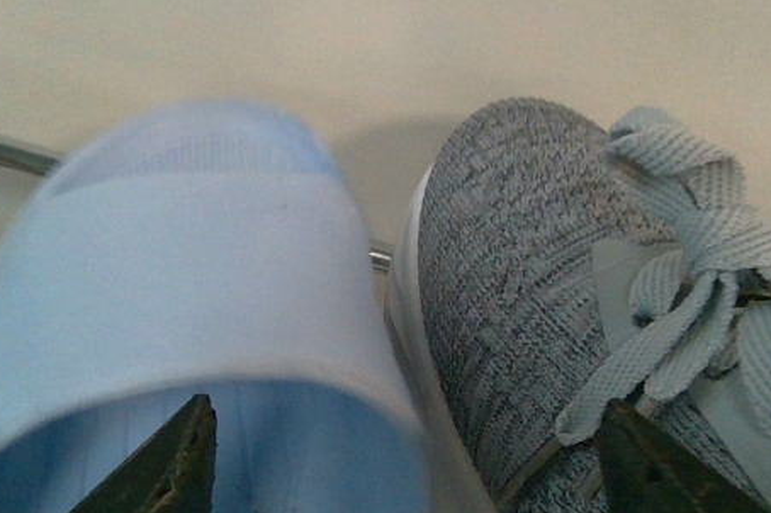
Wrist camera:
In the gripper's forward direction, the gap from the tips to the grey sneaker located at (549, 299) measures 3 centimetres.
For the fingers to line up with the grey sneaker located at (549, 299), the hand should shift 3 centimetres right.
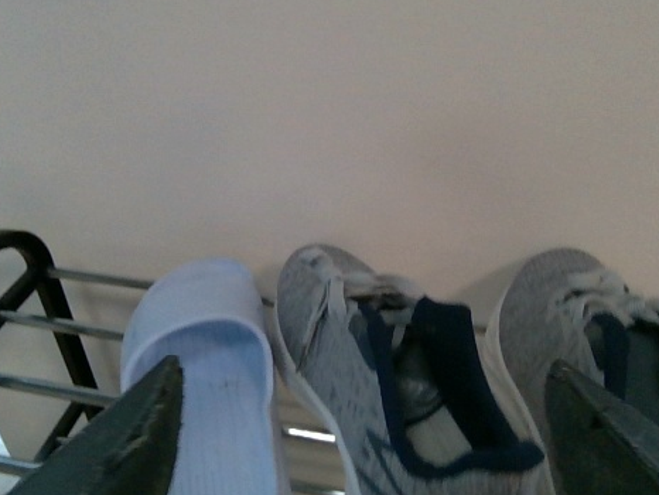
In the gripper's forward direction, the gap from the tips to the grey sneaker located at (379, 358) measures 13 centimetres.
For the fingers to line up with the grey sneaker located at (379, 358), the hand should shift 2 centimetres right.
